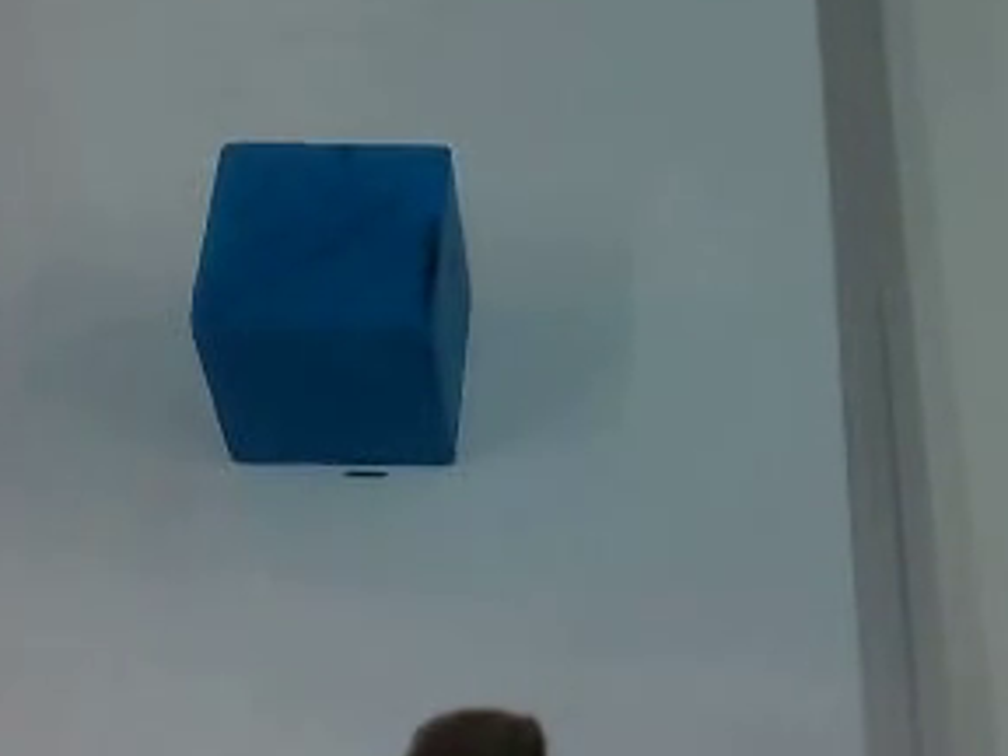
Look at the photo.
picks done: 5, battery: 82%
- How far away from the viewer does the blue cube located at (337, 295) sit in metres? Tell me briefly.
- That's 0.414m.
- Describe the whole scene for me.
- A blue cube sits on a plain, pale grey-white surface, left of centre, with a small dark mark just below it. A grey strip runs down the right side along the edge of the surface. A dark brownish rounded tip pokes in at the bottom edge, probably part of the gripper.
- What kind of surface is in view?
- It's a plain, smooth, pale grey-white surface with a grey strip along its right side.
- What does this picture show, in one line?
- A blue cube on a pale flat surface, with a grey edge strip on the right and a dark rounded tip at the bottom.
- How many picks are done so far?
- 5 picks are done.
